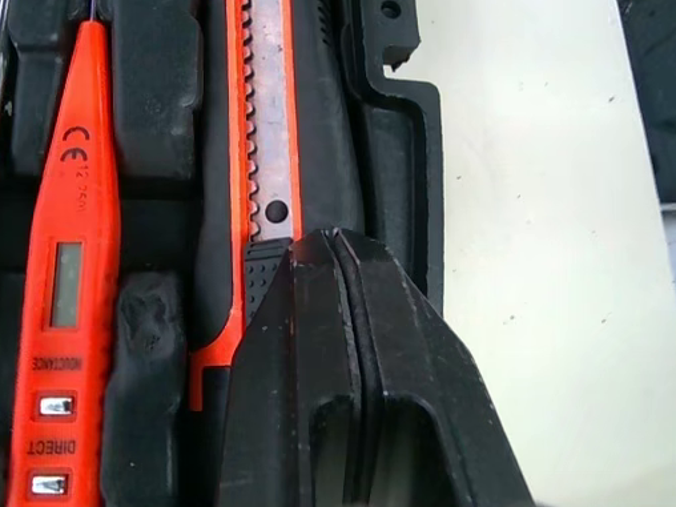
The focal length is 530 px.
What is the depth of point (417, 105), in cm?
11.7
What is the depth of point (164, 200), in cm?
12.0
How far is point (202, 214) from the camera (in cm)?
11.8
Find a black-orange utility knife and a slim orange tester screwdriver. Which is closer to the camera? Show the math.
Black-orange utility knife: pixel (270, 72), depth ≈ 12.3 cm
Slim orange tester screwdriver: pixel (63, 300), depth ≈ 10.1 cm
Comparison: 10.1 < 12.3
Closer to the camera: slim orange tester screwdriver
